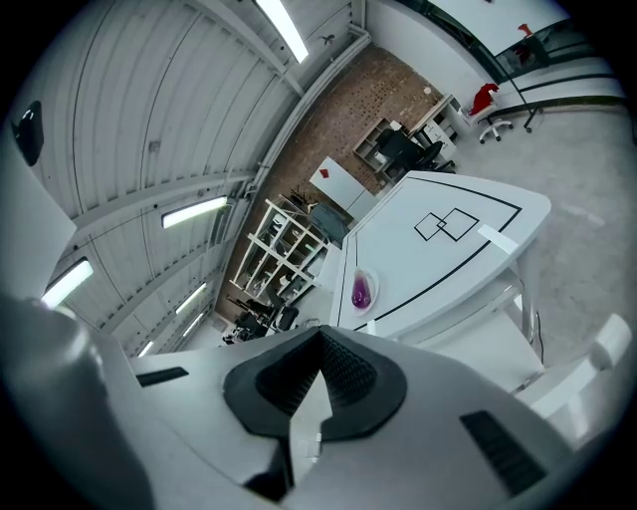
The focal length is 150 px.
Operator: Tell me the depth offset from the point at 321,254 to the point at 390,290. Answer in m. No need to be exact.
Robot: about -3.0 m
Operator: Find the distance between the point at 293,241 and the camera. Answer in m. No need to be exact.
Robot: about 3.9 m
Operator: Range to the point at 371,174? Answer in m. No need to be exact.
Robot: about 2.7 m
